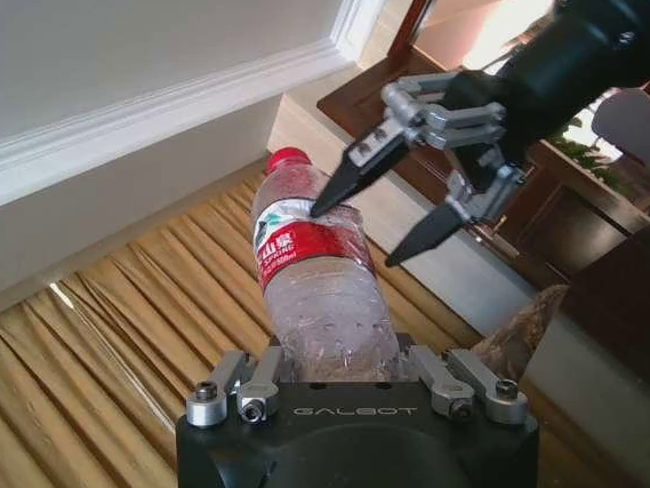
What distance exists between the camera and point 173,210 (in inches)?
104.44

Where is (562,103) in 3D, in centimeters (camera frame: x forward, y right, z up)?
(23.7, 12.5, 7.4)

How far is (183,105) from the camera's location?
2.157 metres

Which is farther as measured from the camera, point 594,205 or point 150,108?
point 594,205

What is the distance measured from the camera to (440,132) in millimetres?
213

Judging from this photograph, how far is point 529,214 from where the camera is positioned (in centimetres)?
223.7

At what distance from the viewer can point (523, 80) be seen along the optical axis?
0.770 feet

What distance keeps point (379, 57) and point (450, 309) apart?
1682 millimetres

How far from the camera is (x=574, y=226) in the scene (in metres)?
2.256

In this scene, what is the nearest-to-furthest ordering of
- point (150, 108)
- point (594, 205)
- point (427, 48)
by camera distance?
1. point (150, 108)
2. point (594, 205)
3. point (427, 48)

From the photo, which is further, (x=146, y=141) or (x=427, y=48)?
(x=427, y=48)

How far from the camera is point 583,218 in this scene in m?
2.295

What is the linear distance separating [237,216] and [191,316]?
0.786m

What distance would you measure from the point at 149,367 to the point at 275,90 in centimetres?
159.6

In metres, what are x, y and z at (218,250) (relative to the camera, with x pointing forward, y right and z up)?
(2.749, -0.652, -0.041)

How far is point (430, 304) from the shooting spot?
2.844m

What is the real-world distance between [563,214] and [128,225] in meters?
2.240
